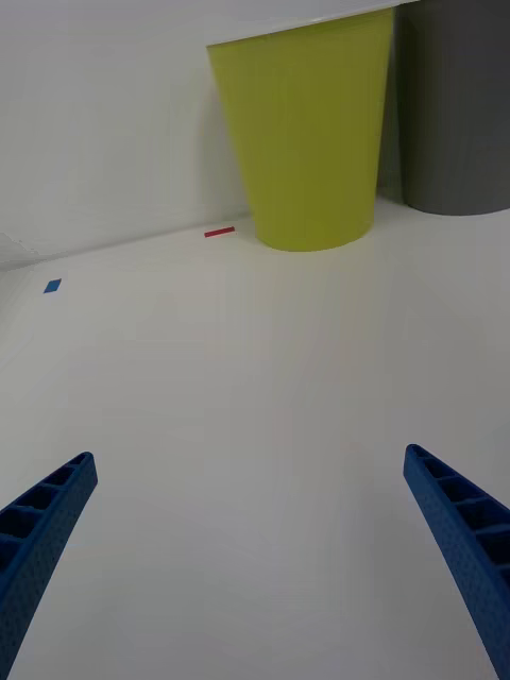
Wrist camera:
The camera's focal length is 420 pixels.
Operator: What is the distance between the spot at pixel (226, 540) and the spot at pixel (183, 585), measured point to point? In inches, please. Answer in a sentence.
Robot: The 3D distance between the spot at pixel (226, 540) and the spot at pixel (183, 585) comes to 1.3 inches.
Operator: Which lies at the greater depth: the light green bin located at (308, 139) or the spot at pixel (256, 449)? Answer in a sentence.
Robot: Comparing the spot at pixel (256, 449) and the light green bin located at (308, 139), the more distant object is the light green bin located at (308, 139).
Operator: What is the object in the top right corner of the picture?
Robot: It is a dark grey container that looks like a bin.
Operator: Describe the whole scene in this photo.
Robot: Two bin-like containers, one yellow-green and one dark grey, stand at the back of a plain white surface against a white wall. A small red mark and a small blue mark can be seen on the surface near the wall. Two blue ribbed gripper fingers reach in from the lower left and lower right.
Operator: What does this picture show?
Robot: It shows a view between two blue gripper fingers of a white surface with a yellow-green container and a dark grey container at the back.
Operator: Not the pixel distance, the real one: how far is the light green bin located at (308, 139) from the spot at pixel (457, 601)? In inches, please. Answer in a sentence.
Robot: Between the light green bin located at (308, 139) and the spot at pixel (457, 601), the distance is 16.4 inches.
